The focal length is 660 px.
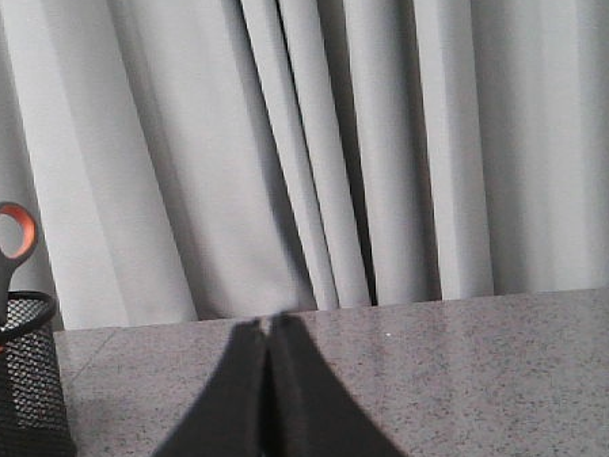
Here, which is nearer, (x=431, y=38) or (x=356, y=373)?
(x=356, y=373)

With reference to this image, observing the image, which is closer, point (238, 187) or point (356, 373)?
point (356, 373)

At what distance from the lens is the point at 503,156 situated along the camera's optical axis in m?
0.614

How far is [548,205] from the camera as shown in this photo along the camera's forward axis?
608 millimetres

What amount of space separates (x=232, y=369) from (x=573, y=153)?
55.1 centimetres

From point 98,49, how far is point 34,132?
3.85 inches

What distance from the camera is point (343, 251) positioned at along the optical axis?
0.615m

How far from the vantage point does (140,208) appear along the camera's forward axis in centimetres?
60.2

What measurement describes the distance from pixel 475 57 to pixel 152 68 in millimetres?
295

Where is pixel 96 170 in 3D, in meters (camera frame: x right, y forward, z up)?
(-0.185, 0.583, 0.052)

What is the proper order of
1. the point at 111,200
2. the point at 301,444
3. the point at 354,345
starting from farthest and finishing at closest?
the point at 111,200 > the point at 354,345 > the point at 301,444

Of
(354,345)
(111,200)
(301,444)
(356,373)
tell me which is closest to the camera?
(301,444)

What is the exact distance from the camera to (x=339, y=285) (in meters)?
0.622

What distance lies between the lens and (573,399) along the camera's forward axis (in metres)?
0.424

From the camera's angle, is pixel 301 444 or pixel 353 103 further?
pixel 353 103

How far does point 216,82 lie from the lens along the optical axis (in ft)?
1.967

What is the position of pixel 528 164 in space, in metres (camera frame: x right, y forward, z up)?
(0.201, 0.609, 0.058)

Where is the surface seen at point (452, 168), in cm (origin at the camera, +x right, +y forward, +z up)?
(12.9, 58.6, 5.2)

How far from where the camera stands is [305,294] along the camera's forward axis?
0.647m

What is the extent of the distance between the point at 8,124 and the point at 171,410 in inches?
13.37

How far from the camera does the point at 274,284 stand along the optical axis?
64.9 cm

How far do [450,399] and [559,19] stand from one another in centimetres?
33.0
